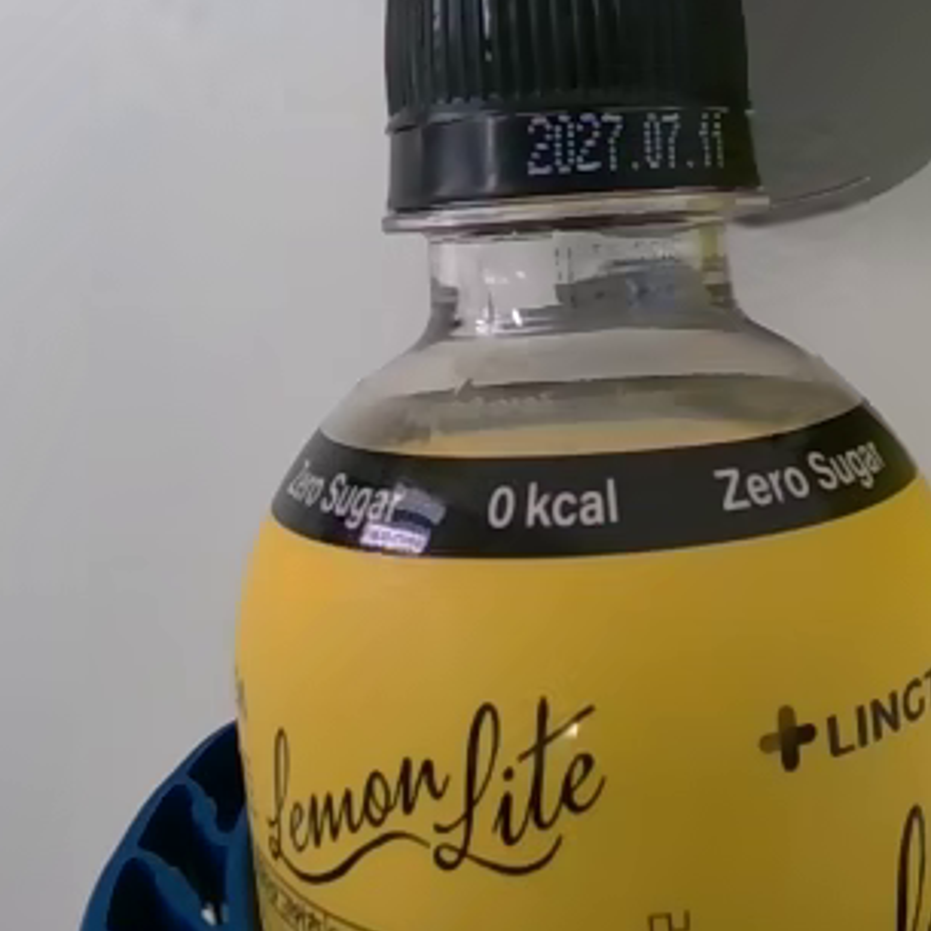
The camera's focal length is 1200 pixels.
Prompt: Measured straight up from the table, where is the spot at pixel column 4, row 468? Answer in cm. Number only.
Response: 0.0

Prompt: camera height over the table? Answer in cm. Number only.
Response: 27.7

